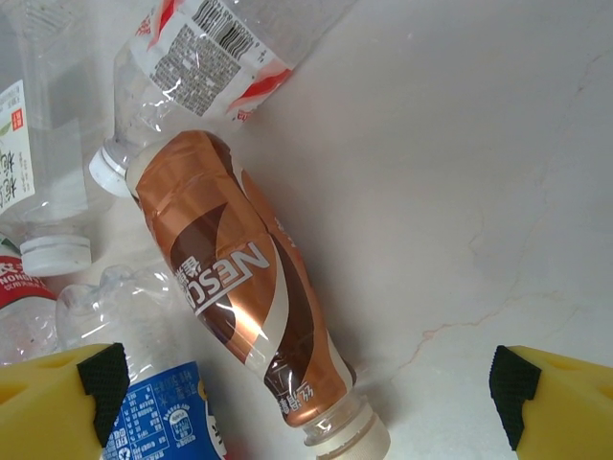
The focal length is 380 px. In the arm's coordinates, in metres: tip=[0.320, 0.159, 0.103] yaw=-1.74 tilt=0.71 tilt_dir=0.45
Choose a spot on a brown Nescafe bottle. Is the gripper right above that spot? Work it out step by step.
Brown Nescafe bottle: pixel (235, 263)
Where the gripper would land: (396, 319)
Offset right in the image ≈ -0.051 m
Offset up in the image ≈ 0.026 m
Image right, in the arm's axes = (cos(yaw), sin(yaw)) = (cos(-1.74), sin(-1.74)) = (-0.168, -0.986)
Image up, in the arm's axes = (-sin(yaw), cos(yaw)) = (0.986, -0.168)
Move = offset right · image right + offset up · image up = -0.051 · (-0.168, -0.986) + 0.026 · (0.986, -0.168) = (0.034, 0.046) m
Goal = tip + move = (0.320, 0.159) + (0.034, 0.046) = (0.354, 0.205) m
Distance to move = √(0.034² + 0.046²) = 0.057 m
Lined up (within 0.02 m)? 0.057 ≥ 0.02, so no
